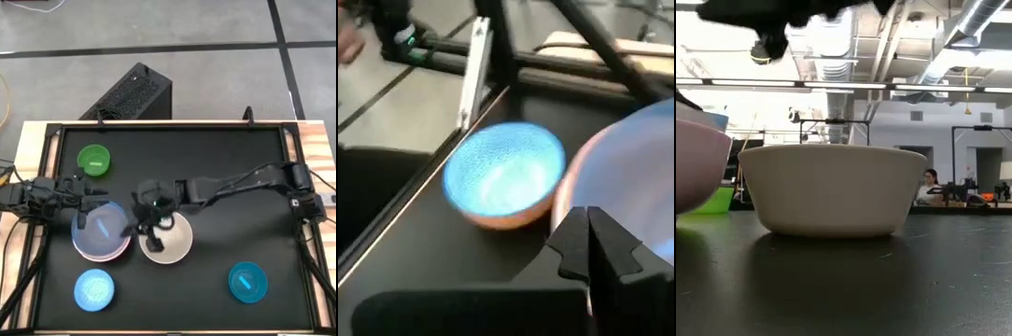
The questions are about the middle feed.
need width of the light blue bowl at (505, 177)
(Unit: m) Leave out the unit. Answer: 0.124
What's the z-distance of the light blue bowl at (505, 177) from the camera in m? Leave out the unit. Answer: 0.347
